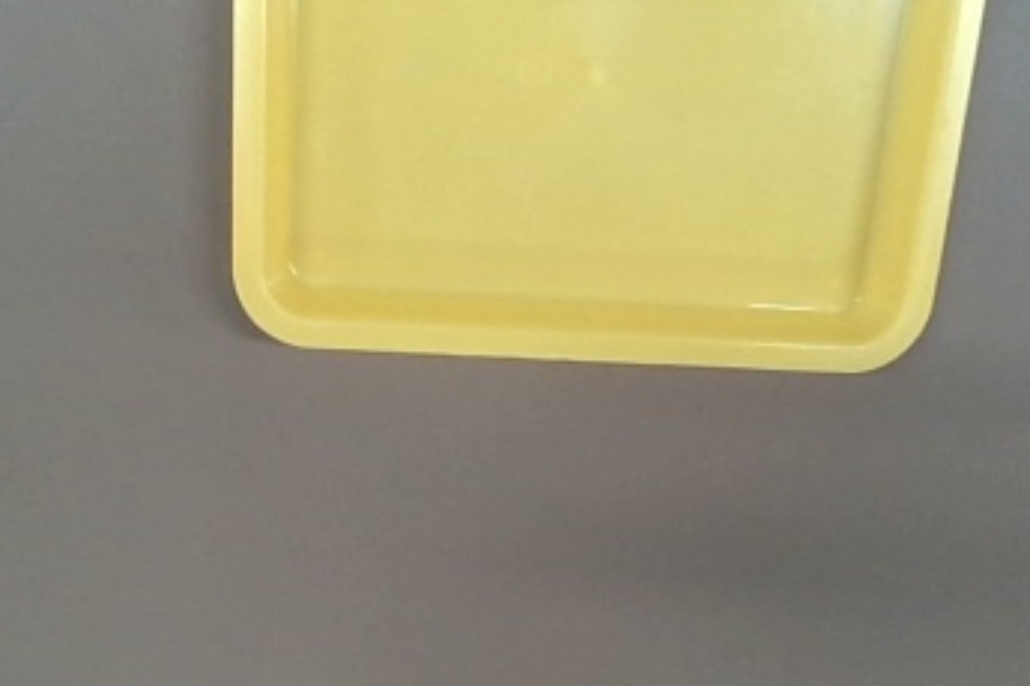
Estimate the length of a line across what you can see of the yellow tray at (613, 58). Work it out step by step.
Actual size ≈ 33.4 cm
Opposite edges: (234, 32), (967, 81)
Apparent size = √((967 − 234)² + (81 − 32)²) = 735 px
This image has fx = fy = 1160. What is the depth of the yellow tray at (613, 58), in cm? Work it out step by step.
Distance from the camera = focal length × actual size / apparent size = 1160 × 33.4 / 735 = 52.7 cm
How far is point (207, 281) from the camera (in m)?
0.564
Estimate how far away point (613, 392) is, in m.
0.587
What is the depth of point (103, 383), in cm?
57.6
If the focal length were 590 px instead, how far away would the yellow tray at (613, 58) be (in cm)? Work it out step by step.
Distance from the camera = focal length × actual size / apparent size = 590 × 33.4 / 735 = 26.8 cm
